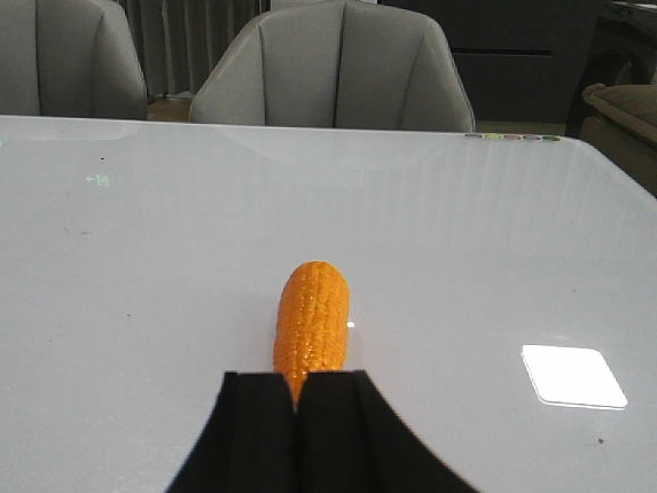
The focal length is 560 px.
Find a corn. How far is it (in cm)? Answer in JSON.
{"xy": [311, 337], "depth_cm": 34.7}
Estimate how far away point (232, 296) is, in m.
0.458
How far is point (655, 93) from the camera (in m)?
1.425
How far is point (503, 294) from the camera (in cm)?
46.9
